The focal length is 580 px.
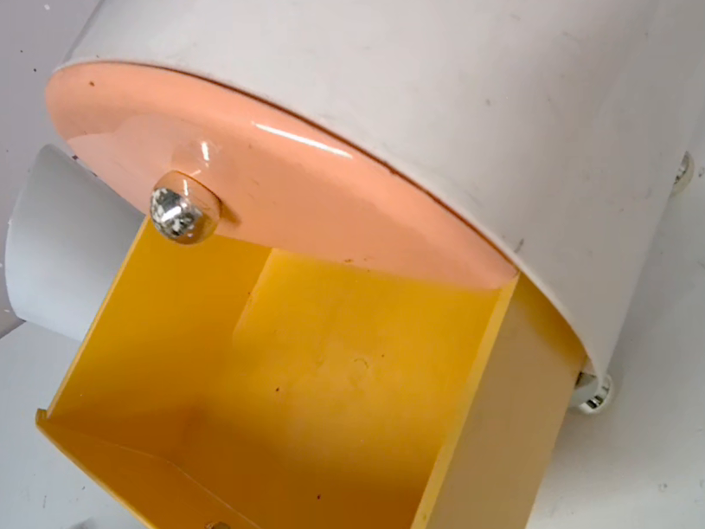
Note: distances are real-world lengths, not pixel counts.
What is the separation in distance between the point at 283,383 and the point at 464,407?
169 millimetres

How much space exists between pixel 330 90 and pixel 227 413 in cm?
21.9

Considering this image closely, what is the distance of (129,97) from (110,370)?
0.169 metres

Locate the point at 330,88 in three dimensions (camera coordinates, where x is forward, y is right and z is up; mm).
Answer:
(148, -5, 38)

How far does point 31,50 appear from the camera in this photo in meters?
0.590

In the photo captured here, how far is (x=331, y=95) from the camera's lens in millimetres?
148

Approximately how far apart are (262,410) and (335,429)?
0.174ft

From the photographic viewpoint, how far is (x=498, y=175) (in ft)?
0.500

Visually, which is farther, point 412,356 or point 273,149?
point 412,356

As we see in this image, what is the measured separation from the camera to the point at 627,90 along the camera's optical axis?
0.181 meters

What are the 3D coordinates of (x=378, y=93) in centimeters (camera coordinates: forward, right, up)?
(14.8, 0.7, 3.7)

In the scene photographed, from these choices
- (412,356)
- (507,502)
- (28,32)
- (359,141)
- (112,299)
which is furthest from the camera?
(28,32)

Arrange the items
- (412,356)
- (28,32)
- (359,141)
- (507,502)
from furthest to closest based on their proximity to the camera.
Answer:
1. (28,32)
2. (412,356)
3. (507,502)
4. (359,141)

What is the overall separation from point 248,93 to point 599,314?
0.399ft

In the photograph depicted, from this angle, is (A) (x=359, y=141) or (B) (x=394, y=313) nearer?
(A) (x=359, y=141)

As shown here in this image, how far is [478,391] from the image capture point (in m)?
0.153

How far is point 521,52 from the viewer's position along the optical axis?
15.8cm

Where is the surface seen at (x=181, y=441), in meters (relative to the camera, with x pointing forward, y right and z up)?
(0.328, -0.095, -0.094)

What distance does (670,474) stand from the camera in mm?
261

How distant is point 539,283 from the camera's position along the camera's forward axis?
0.524 feet

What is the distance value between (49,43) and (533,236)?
0.562 m

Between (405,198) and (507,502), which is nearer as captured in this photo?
(405,198)

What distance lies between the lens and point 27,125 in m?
0.646
